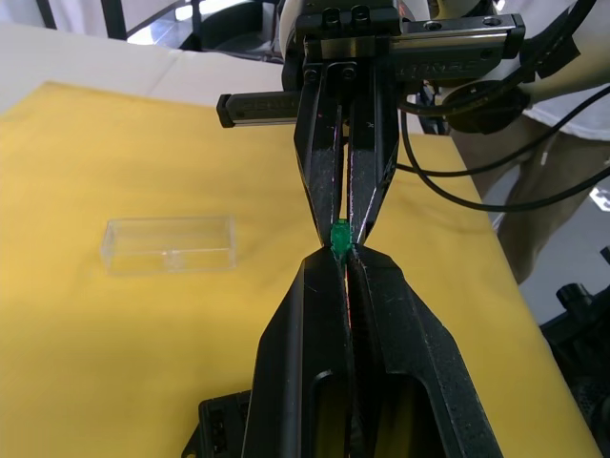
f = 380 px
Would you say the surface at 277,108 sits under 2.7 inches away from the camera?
No
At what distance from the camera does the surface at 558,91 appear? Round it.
28 centimetres
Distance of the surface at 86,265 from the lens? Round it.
28 centimetres
